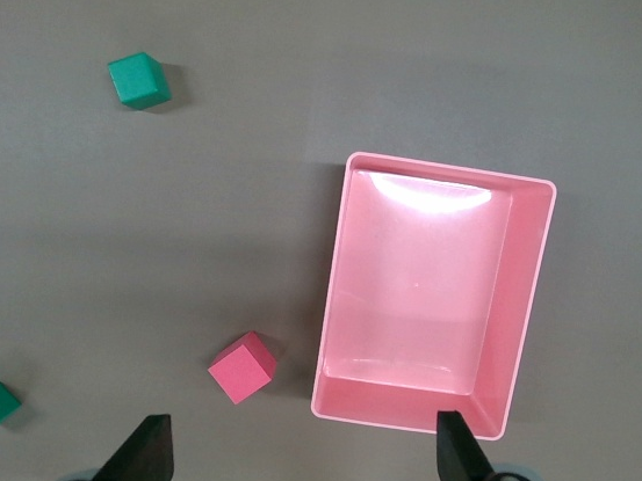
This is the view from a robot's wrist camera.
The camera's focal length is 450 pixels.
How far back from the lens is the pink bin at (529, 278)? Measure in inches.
about 20.5 inches
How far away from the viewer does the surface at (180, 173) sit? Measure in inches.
about 24.1 inches
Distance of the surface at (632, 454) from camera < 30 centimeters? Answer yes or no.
no
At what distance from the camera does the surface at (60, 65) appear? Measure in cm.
about 60.2 centimeters
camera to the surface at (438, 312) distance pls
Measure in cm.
about 61.8 centimeters
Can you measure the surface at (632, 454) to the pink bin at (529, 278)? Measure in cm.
about 36.2 centimeters
